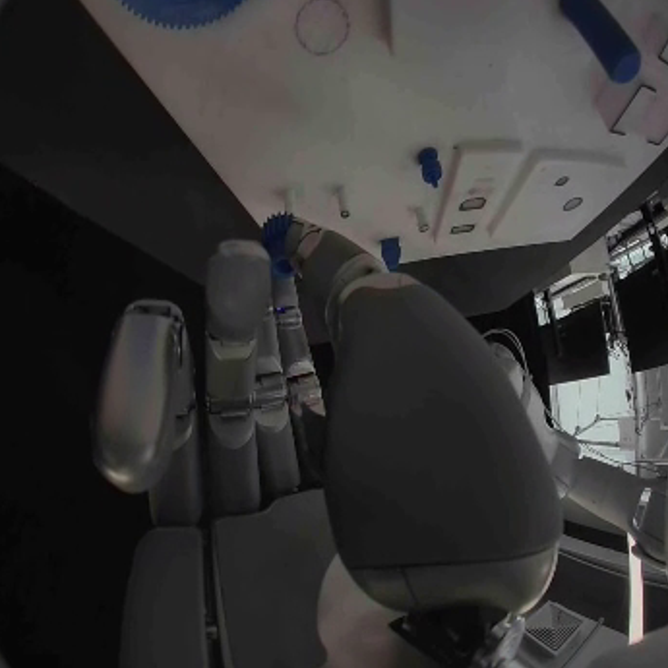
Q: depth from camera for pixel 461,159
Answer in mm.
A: 148 mm
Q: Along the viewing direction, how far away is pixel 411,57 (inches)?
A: 3.6 in
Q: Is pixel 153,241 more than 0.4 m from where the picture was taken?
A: no
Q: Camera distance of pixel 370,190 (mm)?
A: 186 mm
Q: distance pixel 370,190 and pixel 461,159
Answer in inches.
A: 2.7 in
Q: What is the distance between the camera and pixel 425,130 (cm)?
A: 13.6 cm
